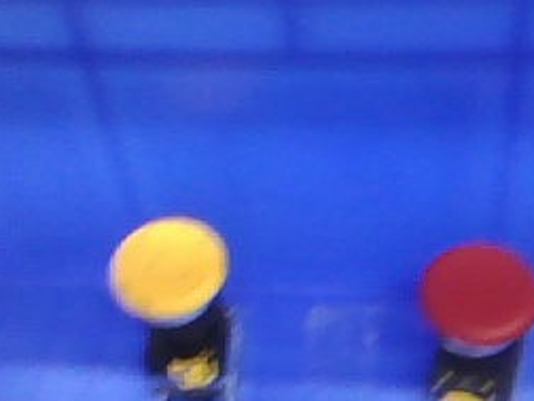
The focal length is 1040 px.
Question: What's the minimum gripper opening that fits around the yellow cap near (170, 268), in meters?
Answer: It measures about 0.039 meters.

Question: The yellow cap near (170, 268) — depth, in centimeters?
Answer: About 34.5 centimeters from the camera.

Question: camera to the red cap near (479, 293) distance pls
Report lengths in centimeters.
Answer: I'd say 33.2 centimeters.

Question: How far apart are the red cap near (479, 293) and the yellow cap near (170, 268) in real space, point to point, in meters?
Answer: Somewhere around 0.101 meters.

